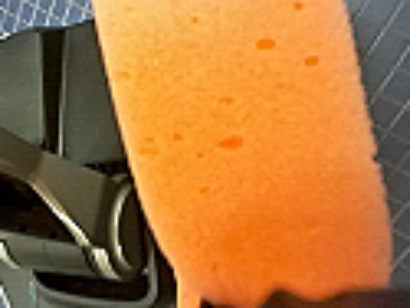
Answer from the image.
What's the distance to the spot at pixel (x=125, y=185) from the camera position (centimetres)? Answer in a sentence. That's 33.5 centimeters.
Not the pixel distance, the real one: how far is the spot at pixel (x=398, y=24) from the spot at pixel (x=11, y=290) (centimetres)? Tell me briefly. approx 81.6 centimeters
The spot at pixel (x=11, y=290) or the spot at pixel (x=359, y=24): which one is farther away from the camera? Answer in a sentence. The spot at pixel (x=359, y=24) sits farther back.
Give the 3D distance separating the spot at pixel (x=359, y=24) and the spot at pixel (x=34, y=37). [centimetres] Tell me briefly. About 57.8 centimeters, straight-line.
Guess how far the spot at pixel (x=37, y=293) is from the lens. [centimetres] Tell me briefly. 42.6 centimeters, roughly.
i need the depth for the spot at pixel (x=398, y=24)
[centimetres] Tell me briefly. Roughly 53.6 centimeters.
